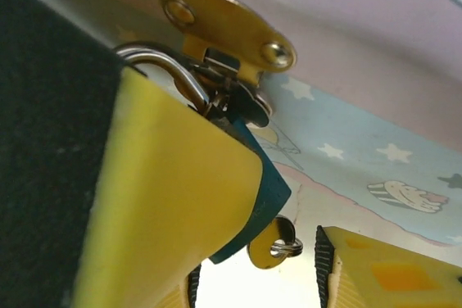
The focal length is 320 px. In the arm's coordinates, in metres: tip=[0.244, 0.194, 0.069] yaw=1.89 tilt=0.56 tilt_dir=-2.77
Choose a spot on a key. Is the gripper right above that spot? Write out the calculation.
Key: at (268, 248)
Going straight down, the gripper lands at: (258, 242)
Error right in the picture: about 0.003 m
Error up in the picture: about 0.002 m
Picture right, in the arm's axes = (cos(yaw), sin(yaw)) = (cos(1.89), sin(1.89)) = (-0.314, 0.949)
Picture up, in the arm's axes = (-sin(yaw), cos(yaw)) = (-0.949, -0.314)
Move = error right * picture right + error up * picture up = 0.003 * (-0.314, 0.949) + 0.002 * (-0.949, -0.314) = (-0.003, 0.002) m
New position = tip + move = (0.244, 0.194) + (-0.003, 0.002) = (0.241, 0.196) m
Length of the move = sqrt((-0.003)^2 + 0.002^2) = 0.004 m
Lined up (within 0.02 m)? 0.004 < 0.02, so yes
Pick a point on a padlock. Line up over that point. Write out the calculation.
Padlock: at (268, 197)
Going straight down, the gripper lands at: (258, 242)
Error right in the picture: about 0.003 m
Error up in the picture: about 0.016 m
Picture right, in the arm's axes = (cos(yaw), sin(yaw)) = (cos(1.89), sin(1.89)) = (-0.314, 0.949)
Picture up, in the arm's axes = (-sin(yaw), cos(yaw)) = (-0.949, -0.314)
Move = error right * picture right + error up * picture up = 0.003 * (-0.314, 0.949) + 0.016 * (-0.949, -0.314) = (-0.016, -0.002) m
New position = tip + move = (0.244, 0.194) + (-0.016, -0.002) = (0.228, 0.192) m
Length of the move = sqrt((-0.016)^2 + (-0.002)^2) = 0.016 m
Lined up to begin with (within 0.02 m)? 0.016 < 0.02, so yes
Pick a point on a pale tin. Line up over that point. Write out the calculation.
Pale tin: at (387, 151)
Going straight down, the gripper lands at: (258, 242)
Error right in the picture: about 0.030 m
Error up in the picture: about 0.026 m
Picture right, in the arm's axes = (cos(yaw), sin(yaw)) = (cos(1.89), sin(1.89)) = (-0.314, 0.949)
Picture up, in the arm's axes = (-sin(yaw), cos(yaw)) = (-0.949, -0.314)
Move = error right * picture right + error up * picture up = 0.030 * (-0.314, 0.949) + 0.026 * (-0.949, -0.314) = (-0.034, 0.020) m
New position = tip + move = (0.244, 0.194) + (-0.034, 0.020) = (0.210, 0.214) m
Length of the move = sqrt((-0.034)^2 + 0.020^2) = 0.039 m
Lined up to begin with (within 0.02 m)? 0.039 >= 0.02, so no
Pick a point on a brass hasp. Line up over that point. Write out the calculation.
Brass hasp: at (227, 29)
Going straight down, the gripper lands at: (258, 242)
Error right in the picture: about -0.004 m
Error up in the picture: about 0.046 m
Picture right, in the arm's axes = (cos(yaw), sin(yaw)) = (cos(1.89), sin(1.89)) = (-0.314, 0.949)
Picture up, in the arm's axes = (-sin(yaw), cos(yaw)) = (-0.949, -0.314)
Move = error right * picture right + error up * picture up = -0.004 * (-0.314, 0.949) + 0.046 * (-0.949, -0.314) = (-0.042, -0.018) m
New position = tip + move = (0.244, 0.194) + (-0.042, -0.018) = (0.202, 0.176) m
Length of the move = sqrt((-0.042)^2 + (-0.018)^2) = 0.046 m
Lined up to begin with (within 0.02 m)? 0.046 >= 0.02, so no
